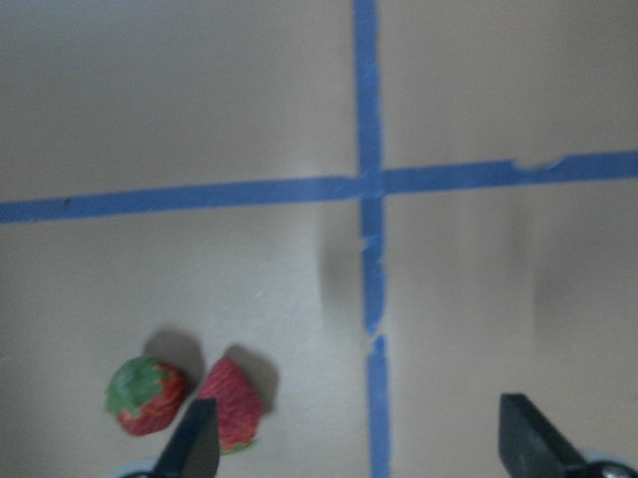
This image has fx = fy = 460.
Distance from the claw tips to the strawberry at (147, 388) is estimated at 3.5 inches.
